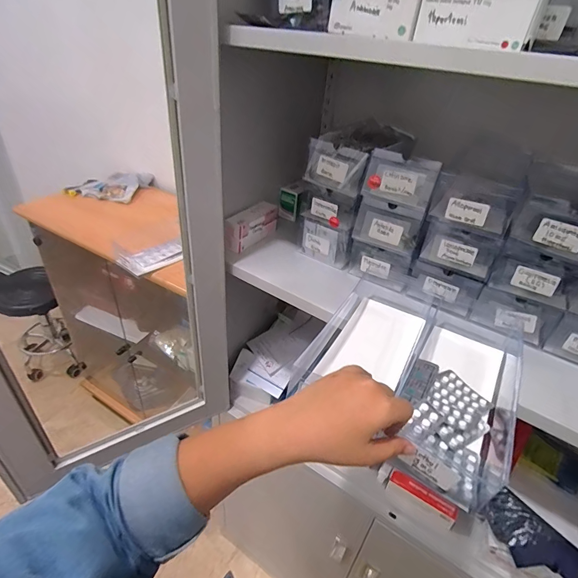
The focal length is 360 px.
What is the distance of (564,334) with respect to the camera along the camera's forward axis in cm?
48.9

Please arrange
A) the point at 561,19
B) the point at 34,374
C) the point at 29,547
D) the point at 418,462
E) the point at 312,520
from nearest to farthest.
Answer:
the point at 29,547 → the point at 418,462 → the point at 561,19 → the point at 312,520 → the point at 34,374

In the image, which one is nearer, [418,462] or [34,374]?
[418,462]

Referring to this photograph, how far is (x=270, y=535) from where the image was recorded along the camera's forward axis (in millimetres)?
1206

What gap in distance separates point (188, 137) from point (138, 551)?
45.0 cm

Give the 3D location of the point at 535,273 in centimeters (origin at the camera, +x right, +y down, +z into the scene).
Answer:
(32.2, -2.1, 47.4)

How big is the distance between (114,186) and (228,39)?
0.944 m

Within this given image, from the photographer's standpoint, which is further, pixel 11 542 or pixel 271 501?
pixel 271 501

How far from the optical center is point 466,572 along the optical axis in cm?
62.0

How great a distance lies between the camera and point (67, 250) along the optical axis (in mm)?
1313

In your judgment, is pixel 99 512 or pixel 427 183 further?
pixel 427 183

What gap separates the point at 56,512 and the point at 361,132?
2.222 feet

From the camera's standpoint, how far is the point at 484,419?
419mm

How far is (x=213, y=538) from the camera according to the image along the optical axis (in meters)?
1.230

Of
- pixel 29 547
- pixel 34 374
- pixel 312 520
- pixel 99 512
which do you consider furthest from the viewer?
pixel 34 374

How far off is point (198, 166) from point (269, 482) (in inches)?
45.41

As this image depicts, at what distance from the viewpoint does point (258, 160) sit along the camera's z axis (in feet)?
2.215

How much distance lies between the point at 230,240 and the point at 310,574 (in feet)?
3.569

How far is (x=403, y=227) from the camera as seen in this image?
1.786ft

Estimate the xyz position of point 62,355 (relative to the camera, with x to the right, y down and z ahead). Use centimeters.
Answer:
(-109.0, 31.8, 176.0)

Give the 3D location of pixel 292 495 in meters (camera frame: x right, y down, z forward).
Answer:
(0.012, 0.704, 1.245)

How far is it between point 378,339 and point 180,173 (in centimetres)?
35.7

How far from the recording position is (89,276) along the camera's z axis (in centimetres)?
147.6
